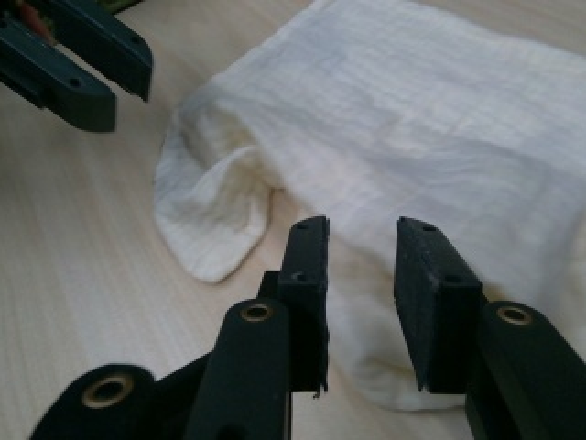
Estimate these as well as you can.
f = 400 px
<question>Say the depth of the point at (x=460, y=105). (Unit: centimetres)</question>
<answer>19.8</answer>
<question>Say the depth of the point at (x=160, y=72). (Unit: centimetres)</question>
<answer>27.3</answer>
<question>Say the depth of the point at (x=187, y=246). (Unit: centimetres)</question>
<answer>18.6</answer>
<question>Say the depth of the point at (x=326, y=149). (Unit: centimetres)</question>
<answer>15.4</answer>
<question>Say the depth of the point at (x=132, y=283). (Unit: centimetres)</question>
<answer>18.2</answer>
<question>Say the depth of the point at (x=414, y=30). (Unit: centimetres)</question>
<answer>23.9</answer>
